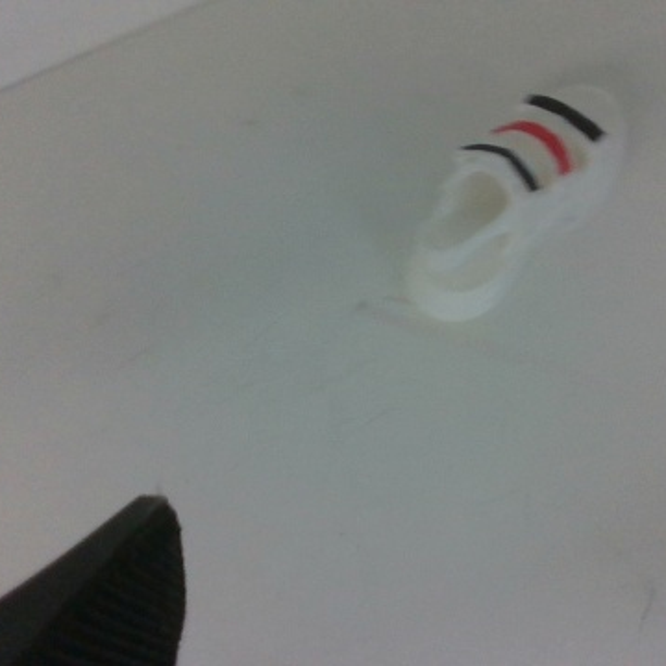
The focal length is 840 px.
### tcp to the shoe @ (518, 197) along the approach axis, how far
24.5 centimetres

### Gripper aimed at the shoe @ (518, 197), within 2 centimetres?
nope

